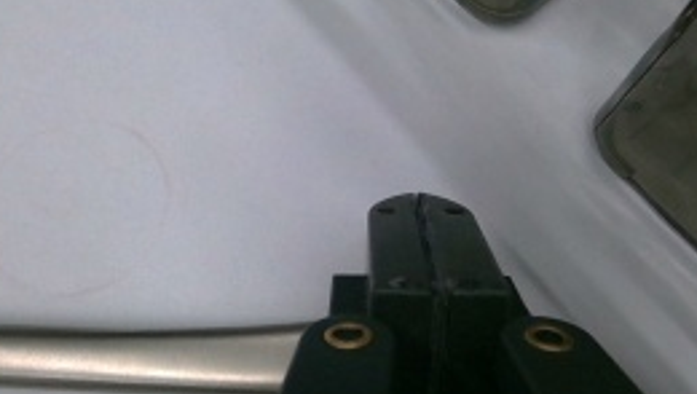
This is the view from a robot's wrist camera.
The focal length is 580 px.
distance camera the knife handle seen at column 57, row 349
11.0 centimeters, roughly.

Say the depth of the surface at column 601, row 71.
Approximately 13.3 centimeters.

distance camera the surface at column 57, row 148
Roughly 12.7 centimeters from the viewpoint.

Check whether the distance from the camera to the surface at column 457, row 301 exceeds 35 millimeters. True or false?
True

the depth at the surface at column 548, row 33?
It's roughly 13.6 centimeters from the lens.

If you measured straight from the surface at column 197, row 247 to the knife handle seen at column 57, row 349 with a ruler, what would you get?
Roughly 3.2 centimeters.

